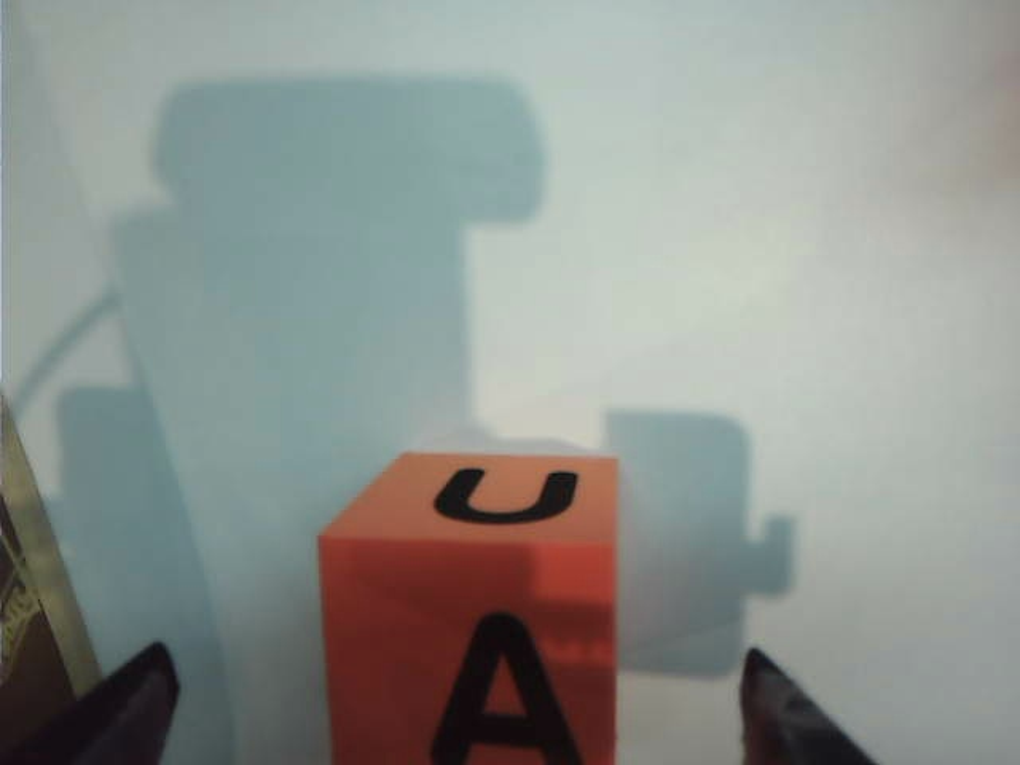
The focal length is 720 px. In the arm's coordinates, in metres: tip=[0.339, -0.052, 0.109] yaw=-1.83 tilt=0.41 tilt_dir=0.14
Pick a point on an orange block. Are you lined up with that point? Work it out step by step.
Orange block: at (470, 612)
Spot straight below the gripper: (496, 588)
Offset right in the picture ≈ -0.005 m
Offset up in the picture ≈ -0.004 m
Picture right, in the arm's axes = (cos(yaw), sin(yaw)) = (cos(-1.83), sin(-1.83)) = (-0.256, -0.967)
Picture up, in the arm's axes = (-sin(yaw), cos(yaw)) = (0.967, -0.256)
Move = offset right · picture right + offset up · picture up = -0.005 · (-0.256, -0.967) + (-0.004) · (0.967, -0.256) = (-0.003, 0.006) m
Goal = tip + move = (0.339, -0.052) + (-0.003, 0.006) = (0.336, -0.046) m
Length of the move = √((-0.003)² + 0.006²) = 0.007 m
Lined up (within 0.02 m)? 0.007 < 0.02, so yes
